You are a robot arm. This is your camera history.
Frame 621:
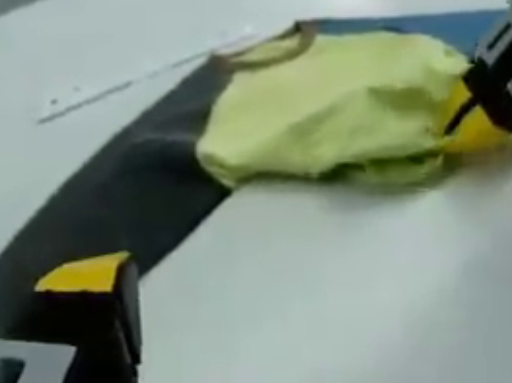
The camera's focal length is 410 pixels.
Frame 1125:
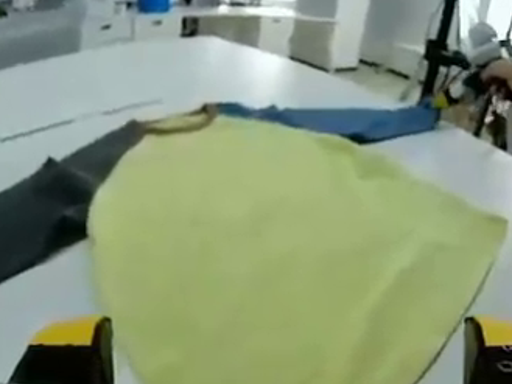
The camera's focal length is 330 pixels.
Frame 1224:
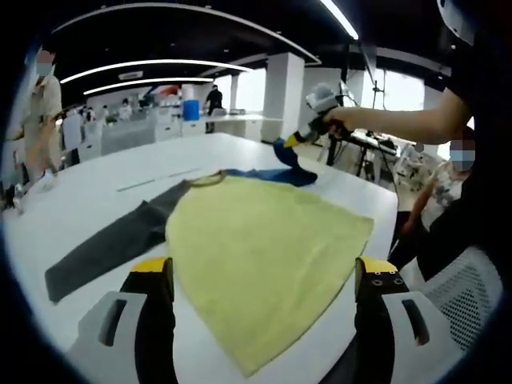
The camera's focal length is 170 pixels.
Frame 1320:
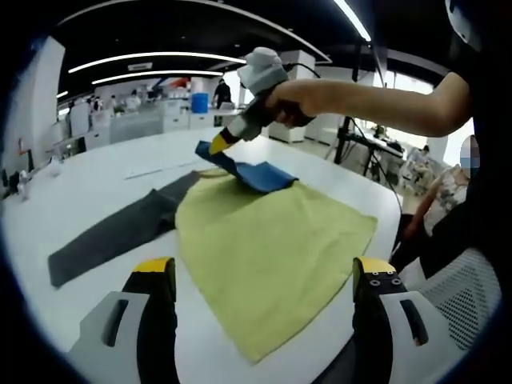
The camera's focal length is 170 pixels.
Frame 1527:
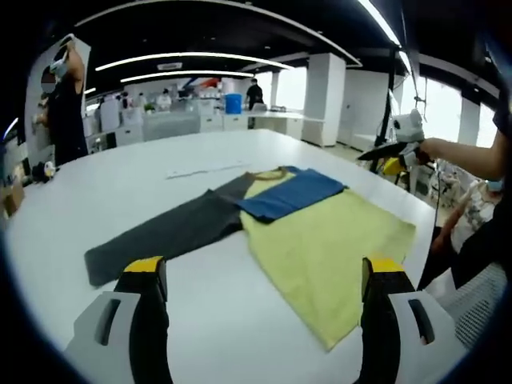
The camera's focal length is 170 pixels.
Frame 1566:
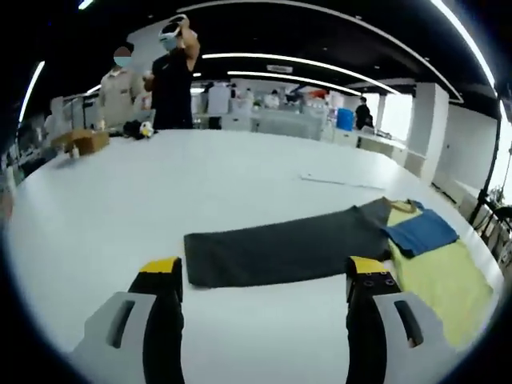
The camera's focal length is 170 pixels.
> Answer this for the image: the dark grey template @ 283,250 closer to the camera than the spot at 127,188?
Yep.
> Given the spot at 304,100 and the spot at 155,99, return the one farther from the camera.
Ranking the spot at 304,100 and the spot at 155,99 by depth, the farther comes out as the spot at 304,100.
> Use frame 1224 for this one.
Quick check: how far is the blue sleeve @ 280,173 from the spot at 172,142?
From the blue sleeve @ 280,173 to the spot at 172,142 it is 741 mm.
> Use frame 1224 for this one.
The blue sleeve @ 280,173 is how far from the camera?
The blue sleeve @ 280,173 is at a depth of 548 mm.
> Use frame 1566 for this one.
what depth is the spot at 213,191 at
The spot at 213,191 sits 342 mm from the camera.
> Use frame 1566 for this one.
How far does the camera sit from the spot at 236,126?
The spot at 236,126 sits 2264 mm from the camera.
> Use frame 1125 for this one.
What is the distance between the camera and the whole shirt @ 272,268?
The estimated depth of the whole shirt @ 272,268 from the camera is 245 mm.
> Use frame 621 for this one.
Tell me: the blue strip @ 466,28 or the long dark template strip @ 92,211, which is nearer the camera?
For the blue strip @ 466,28 versus the long dark template strip @ 92,211, closer to the camera is the long dark template strip.
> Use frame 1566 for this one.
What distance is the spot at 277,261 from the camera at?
The camera is separated from the spot at 277,261 by 200 mm.
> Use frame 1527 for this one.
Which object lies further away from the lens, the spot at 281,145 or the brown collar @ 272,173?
Of the spot at 281,145 and the brown collar @ 272,173, the one with the larger depth is the spot at 281,145.
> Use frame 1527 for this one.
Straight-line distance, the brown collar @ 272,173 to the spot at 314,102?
The brown collar @ 272,173 and the spot at 314,102 sit about 4393 mm from each other.
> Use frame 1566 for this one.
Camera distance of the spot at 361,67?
The range from the camera to the spot at 361,67 is 3427 mm.
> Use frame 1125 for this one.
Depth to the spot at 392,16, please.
The spot at 392,16 lies at roughly 4151 mm from the camera.
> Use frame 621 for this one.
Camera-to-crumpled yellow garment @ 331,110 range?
The crumpled yellow garment @ 331,110 has a depth from the camera of 302 mm.
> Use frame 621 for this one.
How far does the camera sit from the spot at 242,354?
The distance between the lens and the spot at 242,354 is 219 mm.
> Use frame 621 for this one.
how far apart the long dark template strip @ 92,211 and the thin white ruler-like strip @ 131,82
A straight line from the long dark template strip @ 92,211 to the thin white ruler-like strip @ 131,82 would be 199 mm long.
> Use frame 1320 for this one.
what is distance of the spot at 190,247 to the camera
The spot at 190,247 appears at a camera distance of 227 mm.
